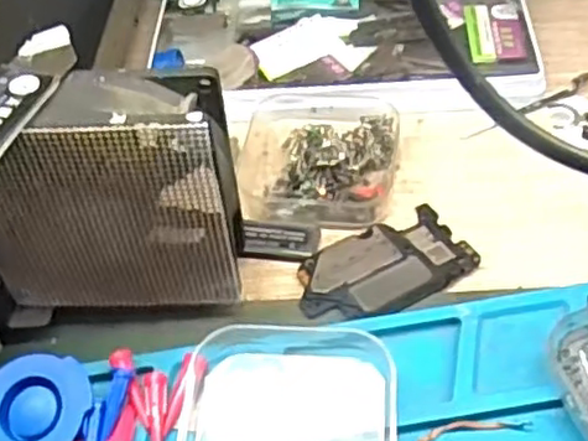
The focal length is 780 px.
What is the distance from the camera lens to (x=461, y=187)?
1.028ft

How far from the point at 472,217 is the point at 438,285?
38mm

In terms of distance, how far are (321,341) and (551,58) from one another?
0.620 ft

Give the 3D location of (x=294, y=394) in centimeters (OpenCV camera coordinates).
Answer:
(0.0, 5.5, 25.0)

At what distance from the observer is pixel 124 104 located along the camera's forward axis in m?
0.226

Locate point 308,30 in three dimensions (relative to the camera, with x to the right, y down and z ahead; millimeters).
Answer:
(7, -93, 382)

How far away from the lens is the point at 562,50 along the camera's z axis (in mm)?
365

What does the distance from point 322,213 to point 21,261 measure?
0.368 feet

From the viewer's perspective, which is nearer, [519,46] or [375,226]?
[375,226]

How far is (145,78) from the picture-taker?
0.232m

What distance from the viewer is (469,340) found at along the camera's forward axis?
0.843 feet

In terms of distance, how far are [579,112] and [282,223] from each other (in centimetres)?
13.8

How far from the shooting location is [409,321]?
0.873ft

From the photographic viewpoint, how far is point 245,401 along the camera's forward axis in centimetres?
24.7

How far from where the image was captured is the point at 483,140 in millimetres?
328

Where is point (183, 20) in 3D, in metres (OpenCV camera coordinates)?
(-0.055, -0.100, 0.394)

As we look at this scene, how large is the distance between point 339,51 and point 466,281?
141 millimetres

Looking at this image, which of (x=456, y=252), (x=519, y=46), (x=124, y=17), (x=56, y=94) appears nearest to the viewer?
(x=56, y=94)

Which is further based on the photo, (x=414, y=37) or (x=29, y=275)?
(x=414, y=37)

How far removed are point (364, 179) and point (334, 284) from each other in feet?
0.183

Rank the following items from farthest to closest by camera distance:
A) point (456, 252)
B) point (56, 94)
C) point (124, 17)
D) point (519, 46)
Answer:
point (124, 17) > point (519, 46) > point (456, 252) > point (56, 94)

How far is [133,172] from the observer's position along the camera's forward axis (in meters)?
0.229

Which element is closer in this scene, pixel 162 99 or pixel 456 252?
pixel 162 99
